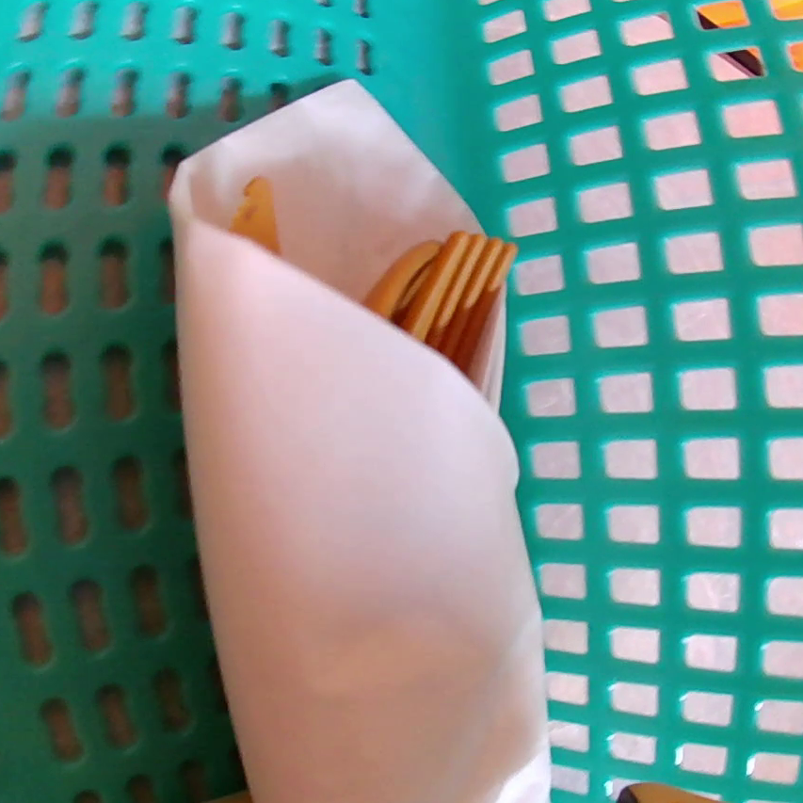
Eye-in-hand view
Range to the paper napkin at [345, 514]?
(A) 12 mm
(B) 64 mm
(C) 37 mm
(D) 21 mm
B

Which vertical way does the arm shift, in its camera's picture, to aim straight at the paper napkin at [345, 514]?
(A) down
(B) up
B

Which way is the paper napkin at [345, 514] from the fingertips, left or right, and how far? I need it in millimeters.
5 mm to the left.

